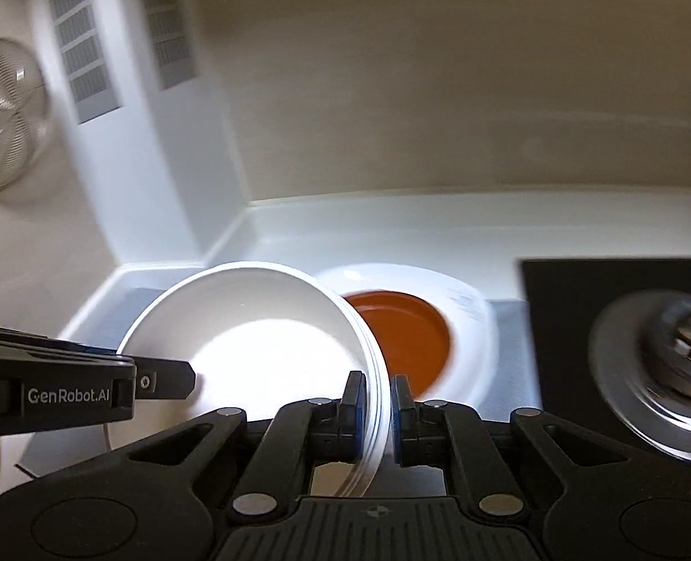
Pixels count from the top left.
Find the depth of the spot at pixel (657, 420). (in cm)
24.5
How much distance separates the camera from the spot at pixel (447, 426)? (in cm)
8.6
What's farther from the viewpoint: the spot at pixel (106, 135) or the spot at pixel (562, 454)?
spot at pixel (106, 135)
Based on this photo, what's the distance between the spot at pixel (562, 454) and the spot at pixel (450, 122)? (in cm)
46.6
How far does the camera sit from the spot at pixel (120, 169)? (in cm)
42.9
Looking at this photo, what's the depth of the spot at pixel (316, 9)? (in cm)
41.5
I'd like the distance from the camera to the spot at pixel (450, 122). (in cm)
46.5
